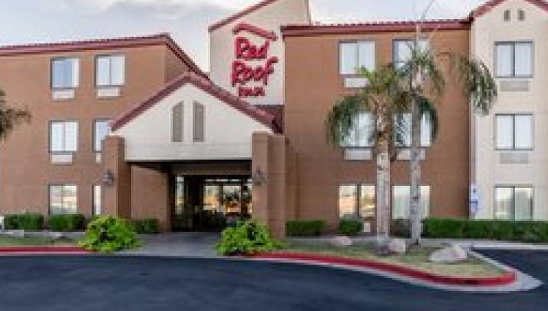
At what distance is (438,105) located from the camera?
24.1 m

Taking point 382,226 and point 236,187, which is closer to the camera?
point 382,226

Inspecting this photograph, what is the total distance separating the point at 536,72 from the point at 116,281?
70.4 ft

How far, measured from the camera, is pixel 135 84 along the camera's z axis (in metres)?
26.8

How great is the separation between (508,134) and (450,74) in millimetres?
5217

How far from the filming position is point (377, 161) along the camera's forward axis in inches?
714

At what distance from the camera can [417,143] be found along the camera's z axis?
1750cm

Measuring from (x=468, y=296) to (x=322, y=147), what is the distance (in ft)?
46.8

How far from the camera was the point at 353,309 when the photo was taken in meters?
9.84

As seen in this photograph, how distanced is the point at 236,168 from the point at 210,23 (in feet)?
35.0

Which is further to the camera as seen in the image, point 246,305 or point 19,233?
point 19,233

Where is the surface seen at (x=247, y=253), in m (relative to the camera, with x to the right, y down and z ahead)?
(-0.98, 3.62, 17.51)

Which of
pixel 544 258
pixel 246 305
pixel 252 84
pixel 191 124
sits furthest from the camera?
pixel 252 84

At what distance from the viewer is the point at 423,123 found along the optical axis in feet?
78.0

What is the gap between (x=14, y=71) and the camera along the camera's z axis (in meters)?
28.4

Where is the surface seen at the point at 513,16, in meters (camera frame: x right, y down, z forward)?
(11.76, -6.82, 23.48)

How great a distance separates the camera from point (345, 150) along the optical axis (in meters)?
24.7

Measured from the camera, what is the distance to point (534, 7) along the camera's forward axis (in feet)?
77.0

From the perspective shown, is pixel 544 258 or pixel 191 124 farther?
pixel 191 124

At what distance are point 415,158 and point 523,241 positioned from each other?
8.52 m

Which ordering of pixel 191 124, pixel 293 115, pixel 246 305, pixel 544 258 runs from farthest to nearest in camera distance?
1. pixel 293 115
2. pixel 191 124
3. pixel 544 258
4. pixel 246 305

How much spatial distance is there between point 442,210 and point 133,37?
751 inches

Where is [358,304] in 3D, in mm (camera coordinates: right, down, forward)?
(1847, 3272, 10269)
